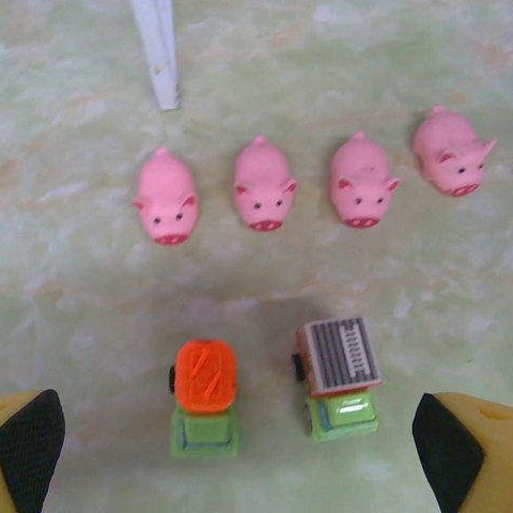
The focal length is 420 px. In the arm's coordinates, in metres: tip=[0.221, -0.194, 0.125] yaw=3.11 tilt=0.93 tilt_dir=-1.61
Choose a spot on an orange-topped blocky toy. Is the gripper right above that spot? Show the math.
Orange-topped blocky toy: at (205, 376)
Spot straight below the gripper: (236, 414)
Offset right in the image ≈ -0.012 m
Offset up in the image ≈ 0.013 m
Image right, in the arm's axes = (cos(yaw), sin(yaw)) = (cos(3.11), sin(3.11)) = (-1.000, 0.032)
Image up, in the arm's axes = (-sin(yaw), cos(yaw)) = (-0.032, -1.000)
Move = offset right · image right + offset up · image up = -0.012 · (-1.000, 0.032) + 0.013 · (-0.032, -1.000) = (0.012, -0.013) m
Goal = tip + move = (0.221, -0.194) + (0.012, -0.013) = (0.233, -0.207) m
Distance to move = √(0.012² + (-0.013)²) = 0.018 m
Lined up (within 0.02 m)? 0.018 < 0.02, so yes
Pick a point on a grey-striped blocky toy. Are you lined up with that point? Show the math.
Grey-striped blocky toy: at (337, 364)
Spot straight below the gripper: (236, 414)
Offset right in the image ≈ 0.040 m
Offset up in the image ≈ 0.018 m
Image right, in the arm's axes = (cos(yaw), sin(yaw)) = (cos(3.11), sin(3.11)) = (-1.000, 0.032)
Image up, in the arm's axes = (-sin(yaw), cos(yaw)) = (-0.032, -1.000)
Move = offset right · image right + offset up · image up = 0.040 · (-1.000, 0.032) + 0.018 · (-0.032, -1.000) = (-0.041, -0.017) m
Goal = tip + move = (0.221, -0.194) + (-0.041, -0.017) = (0.180, -0.211) m
Distance to move = √((-0.041)² + (-0.017)²) = 0.044 m
Lined up (within 0.02 m)? 0.044 ≥ 0.02, so no
